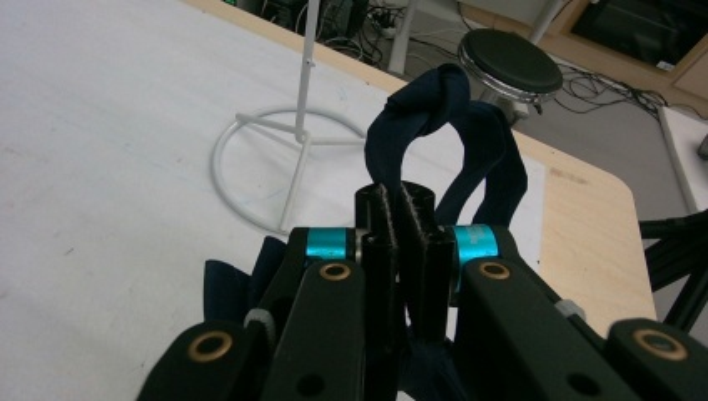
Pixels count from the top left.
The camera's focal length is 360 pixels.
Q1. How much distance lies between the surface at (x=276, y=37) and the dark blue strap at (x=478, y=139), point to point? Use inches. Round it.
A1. 14 inches

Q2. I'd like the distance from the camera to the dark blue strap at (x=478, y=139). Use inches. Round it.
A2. 5 inches

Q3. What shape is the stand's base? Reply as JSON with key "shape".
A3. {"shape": "round ring"}

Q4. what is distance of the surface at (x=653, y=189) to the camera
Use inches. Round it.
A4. 60 inches

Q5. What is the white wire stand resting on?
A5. the table

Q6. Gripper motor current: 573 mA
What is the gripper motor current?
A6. The gripper motor current is 573 mA.

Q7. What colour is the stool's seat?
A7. dark green or black

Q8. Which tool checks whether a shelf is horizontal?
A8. a spirit level

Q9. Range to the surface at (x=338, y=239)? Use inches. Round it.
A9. 3 inches

